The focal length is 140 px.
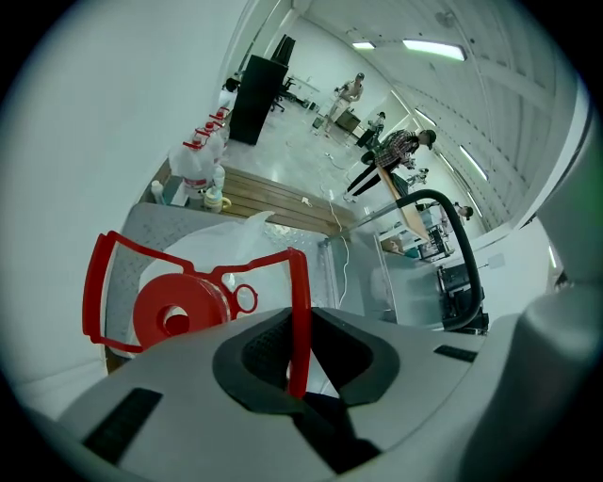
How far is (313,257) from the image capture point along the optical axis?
0.790 m

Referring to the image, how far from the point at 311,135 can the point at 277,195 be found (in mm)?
2435

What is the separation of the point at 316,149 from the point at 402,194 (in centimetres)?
182.1

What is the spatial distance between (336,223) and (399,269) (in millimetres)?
1107

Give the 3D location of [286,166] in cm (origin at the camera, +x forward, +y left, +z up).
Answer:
(178.5, 16.7, 99.5)

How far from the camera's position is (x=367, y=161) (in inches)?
77.59

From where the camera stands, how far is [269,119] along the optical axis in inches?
87.82

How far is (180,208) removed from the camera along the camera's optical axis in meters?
0.526

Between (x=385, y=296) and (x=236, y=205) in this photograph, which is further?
(x=236, y=205)

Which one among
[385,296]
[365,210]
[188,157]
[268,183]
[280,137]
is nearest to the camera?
[385,296]

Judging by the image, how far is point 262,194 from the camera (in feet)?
4.039

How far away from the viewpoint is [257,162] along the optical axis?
5.082 feet

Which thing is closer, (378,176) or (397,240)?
(378,176)

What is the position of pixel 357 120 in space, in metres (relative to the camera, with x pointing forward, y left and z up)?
(4.130, -2.158, 4.456)

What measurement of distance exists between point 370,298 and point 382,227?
2.258 m

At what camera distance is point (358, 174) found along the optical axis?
2.821 m

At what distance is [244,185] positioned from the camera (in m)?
1.174
